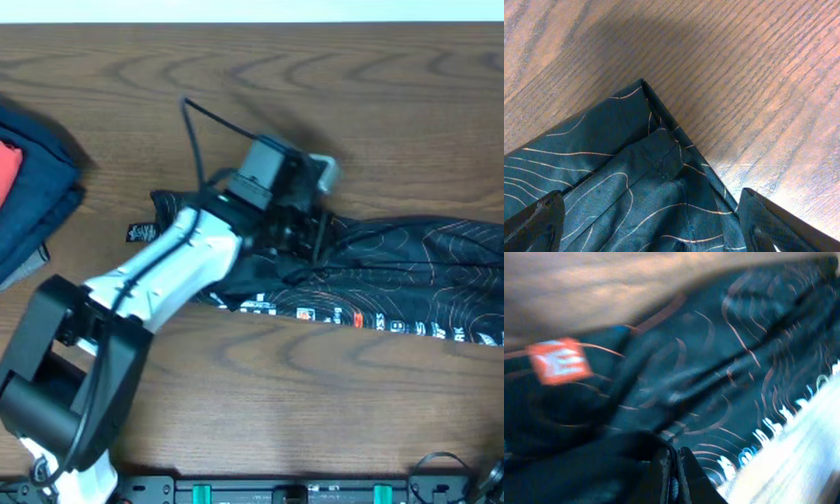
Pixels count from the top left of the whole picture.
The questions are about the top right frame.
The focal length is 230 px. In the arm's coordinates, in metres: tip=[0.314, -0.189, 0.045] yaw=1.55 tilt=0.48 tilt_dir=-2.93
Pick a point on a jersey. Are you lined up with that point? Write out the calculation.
Jersey: pixel (645, 161)
Where the gripper would land: (657, 185)
Gap right in the image ≈ -0.008 m
Gap up in the image ≈ 0.014 m
Image right, in the arm's axes = (cos(yaw), sin(yaw)) = (cos(1.55), sin(1.55)) = (0.021, 1.000)
Image up, in the arm's axes = (-sin(yaw), cos(yaw)) = (-1.000, 0.021)
Move = gap right × image right + gap up × image up = -0.008 × (0.021, 1.000) + 0.014 × (-1.000, 0.021) = (-0.014, -0.008) m
New position = tip + move = (0.314, -0.189) + (-0.014, -0.008) = (0.300, -0.197) m
Distance to move = √((-0.014)² + (-0.008)²) = 0.016 m
Lined up (within 0.02 m)? 0.016 < 0.02, so yes
